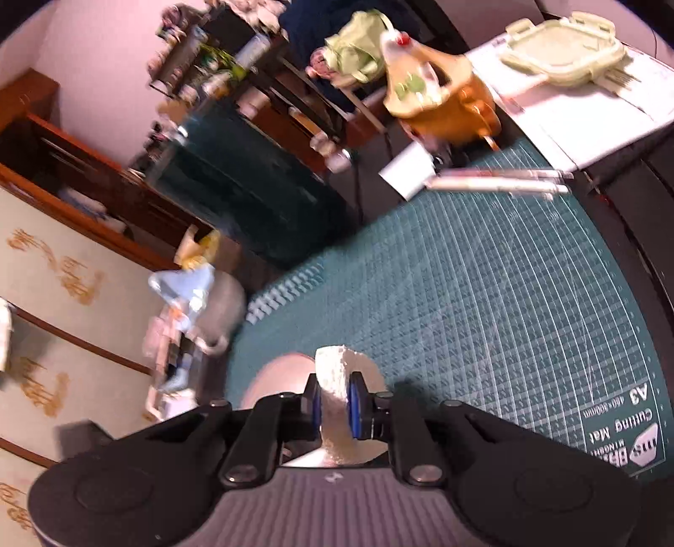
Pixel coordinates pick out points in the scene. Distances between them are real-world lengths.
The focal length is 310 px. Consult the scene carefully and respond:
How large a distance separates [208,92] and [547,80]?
197.3 cm

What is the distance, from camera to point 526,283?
18.8cm

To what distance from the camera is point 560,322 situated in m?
0.161

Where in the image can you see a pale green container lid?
[560,51]

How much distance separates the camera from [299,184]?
0.319m

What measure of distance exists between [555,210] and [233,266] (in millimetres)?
517

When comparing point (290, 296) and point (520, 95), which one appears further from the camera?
point (290, 296)

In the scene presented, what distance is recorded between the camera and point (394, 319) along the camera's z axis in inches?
10.33

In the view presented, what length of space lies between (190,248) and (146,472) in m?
0.545

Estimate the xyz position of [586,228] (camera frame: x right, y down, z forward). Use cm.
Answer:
(17.9, -5.7, 16.3)

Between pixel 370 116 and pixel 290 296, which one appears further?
pixel 370 116

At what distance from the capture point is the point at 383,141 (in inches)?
16.07

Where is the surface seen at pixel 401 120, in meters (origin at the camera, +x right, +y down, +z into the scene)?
(0.071, -0.200, 0.285)

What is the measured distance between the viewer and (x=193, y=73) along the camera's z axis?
5.000ft

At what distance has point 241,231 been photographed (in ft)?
1.248

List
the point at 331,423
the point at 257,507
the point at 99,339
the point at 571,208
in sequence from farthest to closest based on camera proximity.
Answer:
1. the point at 99,339
2. the point at 571,208
3. the point at 331,423
4. the point at 257,507

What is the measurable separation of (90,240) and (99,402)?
3.332ft

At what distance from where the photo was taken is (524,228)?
20.3cm
